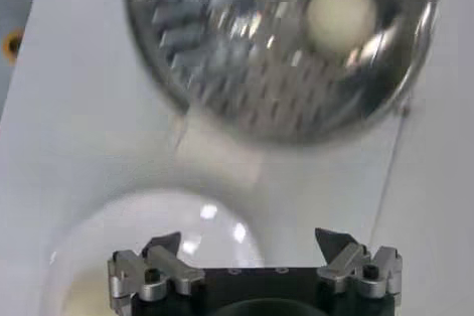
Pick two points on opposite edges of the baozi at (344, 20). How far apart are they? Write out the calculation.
Physical size: about 6.8 cm
Opposite edges: (307, 20), (375, 20)
Size in the image = 375 - 307 = 68 px
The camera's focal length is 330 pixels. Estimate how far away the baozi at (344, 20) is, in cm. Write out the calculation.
Distance = focal length * physical size / size in the image = 330 * 6.8 / 68 = 33.0 cm
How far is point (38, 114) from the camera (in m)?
0.43
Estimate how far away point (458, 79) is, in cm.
59.7
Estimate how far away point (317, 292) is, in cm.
15.1
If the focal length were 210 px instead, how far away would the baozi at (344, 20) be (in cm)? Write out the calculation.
Distance = focal length * physical size / size in the image = 210 * 6.8 / 68 = 21.0 cm
